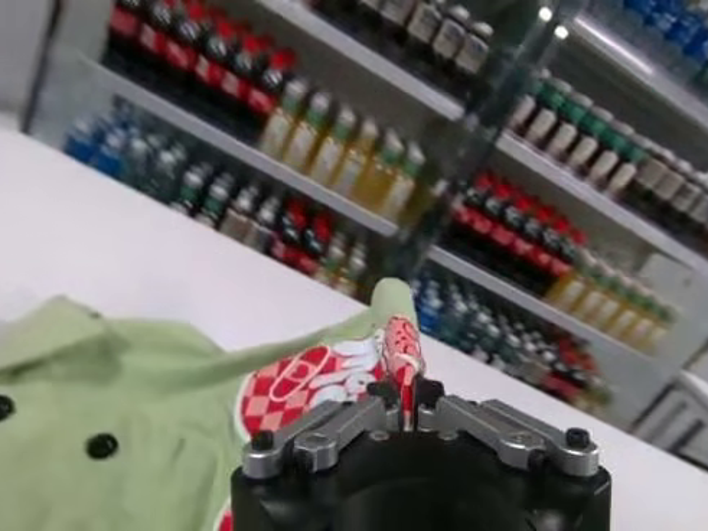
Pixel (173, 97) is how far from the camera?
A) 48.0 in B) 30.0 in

A) 48.0 in

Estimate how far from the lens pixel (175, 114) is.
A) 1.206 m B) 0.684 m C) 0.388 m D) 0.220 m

A) 1.206 m

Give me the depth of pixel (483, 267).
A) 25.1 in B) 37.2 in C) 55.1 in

C) 55.1 in

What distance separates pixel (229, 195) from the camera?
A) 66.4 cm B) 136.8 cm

B) 136.8 cm

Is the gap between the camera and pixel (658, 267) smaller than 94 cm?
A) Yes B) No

B) No

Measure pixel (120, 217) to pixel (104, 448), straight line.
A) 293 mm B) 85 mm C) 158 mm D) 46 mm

A) 293 mm

